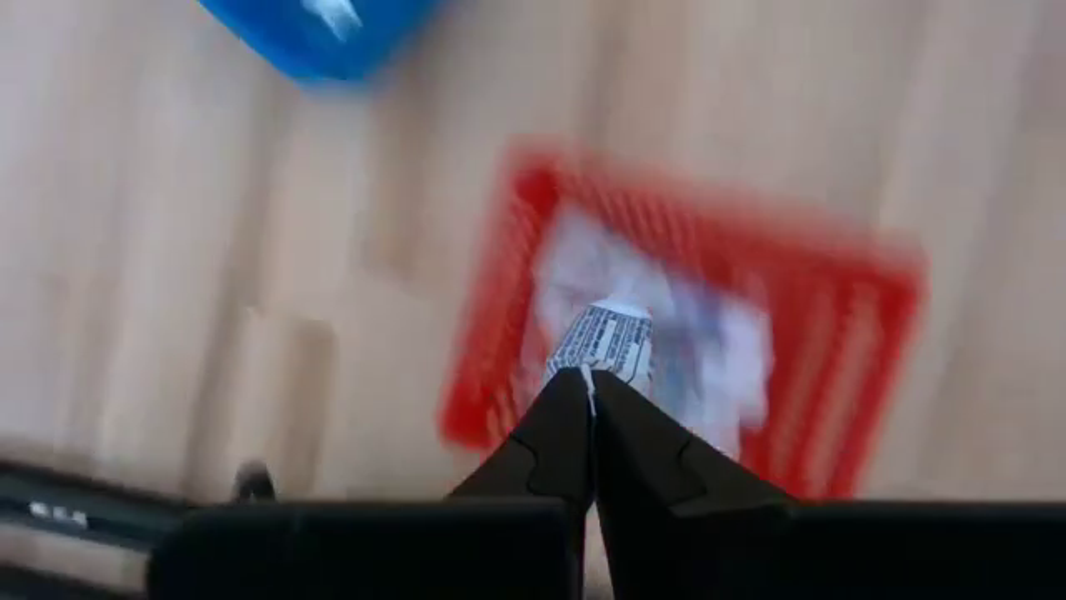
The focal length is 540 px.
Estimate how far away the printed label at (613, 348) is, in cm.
22.5
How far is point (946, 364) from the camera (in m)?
0.242
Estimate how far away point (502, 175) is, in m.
0.248
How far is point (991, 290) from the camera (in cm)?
24.0
